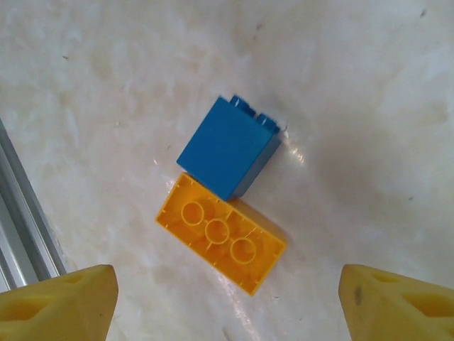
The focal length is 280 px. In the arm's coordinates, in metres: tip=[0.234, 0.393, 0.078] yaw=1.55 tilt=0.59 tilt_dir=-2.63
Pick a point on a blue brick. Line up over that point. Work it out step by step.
Blue brick: pixel (227, 148)
Where the gripper would land: (257, 249)
Error right in the picture ≈ -0.010 m
Error up in the picture ≈ 0.048 m
Picture right, in the arm's axes = (cos(yaw), sin(yaw)) = (cos(1.55), sin(1.55)) = (0.021, 1.000)
Picture up, in the arm's axes = (-sin(yaw), cos(yaw)) = (-1.000, 0.021)
Move = error right × picture right + error up × picture up = -0.010 × (0.021, 1.000) + 0.048 × (-1.000, 0.021) = (-0.048, -0.009) m
New position = tip + move = (0.234, 0.393) + (-0.048, -0.009) = (0.186, 0.384) m
Length of the move = √((-0.048)² + (-0.009)²) = 0.049 m
Already lined up (within 0.02 m)? 0.049 ≥ 0.02, so no
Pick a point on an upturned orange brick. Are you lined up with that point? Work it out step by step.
Upturned orange brick: pixel (221, 242)
Where the gripper would land: (257, 249)
Error right in the picture ≈ -0.017 m
Error up in the picture ≈ 0.003 m
Picture right, in the arm's axes = (cos(yaw), sin(yaw)) = (cos(1.55), sin(1.55)) = (0.021, 1.000)
Picture up, in the arm's axes = (-sin(yaw), cos(yaw)) = (-1.000, 0.021)
Move = error right × picture right + error up × picture up = -0.017 × (0.021, 1.000) + 0.003 × (-1.000, 0.021) = (-0.003, -0.017) m
New position = tip + move = (0.234, 0.393) + (-0.003, -0.017) = (0.231, 0.376) m
Length of the move = √((-0.003)² + (-0.017)²) = 0.017 m
Lined up (within 0.02 m)? 0.017 < 0.02, so yes
